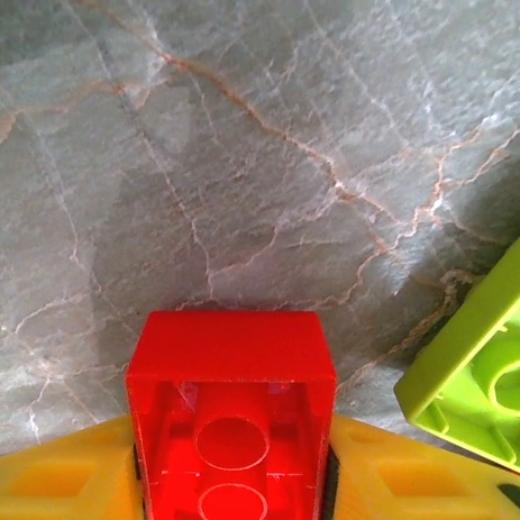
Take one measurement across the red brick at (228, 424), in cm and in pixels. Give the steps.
Real size ≈ 3.1 cm
Opposite edges: (134, 424), (330, 424)
Size in pixels = 330 - 134 = 196 px
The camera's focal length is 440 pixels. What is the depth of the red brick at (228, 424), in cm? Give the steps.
Depth = focal length * real size / size in pixels = 440 * 3.1 / 196 = 7.0 cm
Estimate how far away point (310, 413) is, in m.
0.072
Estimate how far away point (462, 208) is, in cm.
7.7
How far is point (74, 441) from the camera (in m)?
0.075
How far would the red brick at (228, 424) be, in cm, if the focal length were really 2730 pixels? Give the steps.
Depth = focal length * real size / size in pixels = 2730 * 3.1 / 196 = 43.2 cm
